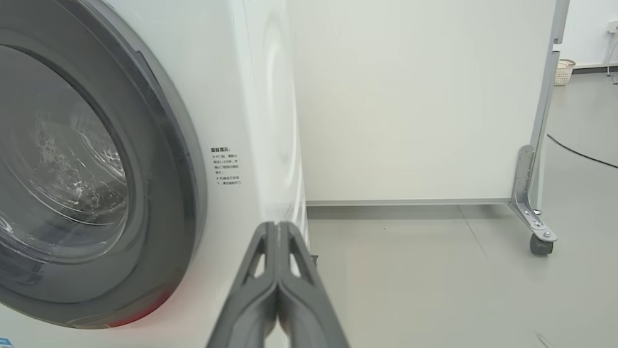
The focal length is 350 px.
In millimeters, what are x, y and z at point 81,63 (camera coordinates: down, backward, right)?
(-97, -292, -196)

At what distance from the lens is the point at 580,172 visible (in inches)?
49.14

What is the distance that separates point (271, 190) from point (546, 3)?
29.98 inches

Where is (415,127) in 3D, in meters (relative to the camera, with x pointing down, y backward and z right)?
(-0.112, -0.940, 0.261)

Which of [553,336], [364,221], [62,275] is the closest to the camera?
[62,275]

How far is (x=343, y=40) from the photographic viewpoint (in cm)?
88.2

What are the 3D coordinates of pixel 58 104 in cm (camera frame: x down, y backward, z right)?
(-7.5, -34.3, -26.0)

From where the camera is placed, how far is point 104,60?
0.933 ft

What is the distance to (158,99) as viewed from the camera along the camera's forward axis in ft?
0.99

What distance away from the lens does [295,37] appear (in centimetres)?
88.4

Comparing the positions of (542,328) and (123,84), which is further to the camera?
(542,328)

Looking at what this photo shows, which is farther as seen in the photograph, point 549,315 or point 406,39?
point 406,39

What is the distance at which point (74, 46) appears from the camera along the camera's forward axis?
0.28 m

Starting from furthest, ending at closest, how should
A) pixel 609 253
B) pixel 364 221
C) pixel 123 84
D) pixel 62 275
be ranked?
1. pixel 364 221
2. pixel 609 253
3. pixel 62 275
4. pixel 123 84

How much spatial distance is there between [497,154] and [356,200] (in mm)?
364

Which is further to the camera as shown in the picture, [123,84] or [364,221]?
[364,221]

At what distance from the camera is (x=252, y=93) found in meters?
0.35

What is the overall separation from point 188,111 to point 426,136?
2.379ft

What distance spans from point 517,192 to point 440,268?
12.66 inches

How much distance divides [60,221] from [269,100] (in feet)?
1.02

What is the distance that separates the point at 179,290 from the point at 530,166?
90.0 cm

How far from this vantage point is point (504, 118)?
91.5 cm

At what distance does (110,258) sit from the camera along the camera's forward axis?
0.38 meters
